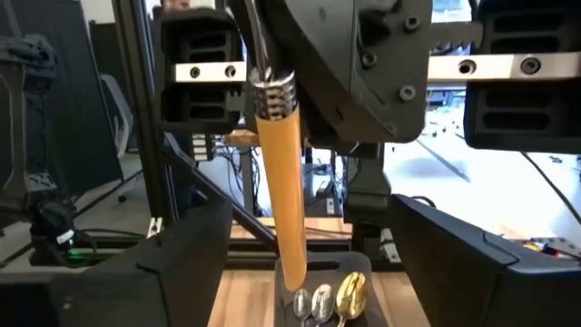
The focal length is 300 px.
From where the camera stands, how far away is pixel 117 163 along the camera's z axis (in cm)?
302.4

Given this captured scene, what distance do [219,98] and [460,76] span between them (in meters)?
0.111

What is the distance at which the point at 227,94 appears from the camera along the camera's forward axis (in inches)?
5.95

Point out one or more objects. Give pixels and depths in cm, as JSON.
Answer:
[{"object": "cutlery tray", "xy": [358, 263], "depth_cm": 45.4}, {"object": "utensil", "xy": [282, 182], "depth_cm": 8.1}]

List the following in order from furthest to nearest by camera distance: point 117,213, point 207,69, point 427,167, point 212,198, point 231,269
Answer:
point 427,167 → point 117,213 → point 231,269 → point 212,198 → point 207,69

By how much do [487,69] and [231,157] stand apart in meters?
1.704

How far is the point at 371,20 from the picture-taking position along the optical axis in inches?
3.80

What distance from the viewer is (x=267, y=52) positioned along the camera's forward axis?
0.062 m

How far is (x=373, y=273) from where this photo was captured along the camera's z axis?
51.9 centimetres

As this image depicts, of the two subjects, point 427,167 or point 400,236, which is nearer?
point 400,236

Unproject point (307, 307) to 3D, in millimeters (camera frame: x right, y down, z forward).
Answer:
(27, 215, 436)

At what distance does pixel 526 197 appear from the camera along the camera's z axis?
241.7 cm

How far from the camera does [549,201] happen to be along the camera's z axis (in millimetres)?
2349

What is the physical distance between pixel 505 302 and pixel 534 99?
8.5 cm

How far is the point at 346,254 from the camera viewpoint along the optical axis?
0.463m

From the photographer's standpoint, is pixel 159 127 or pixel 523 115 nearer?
pixel 523 115

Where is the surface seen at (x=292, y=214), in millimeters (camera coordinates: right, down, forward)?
(1, 16, 88)

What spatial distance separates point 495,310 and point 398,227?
0.047m
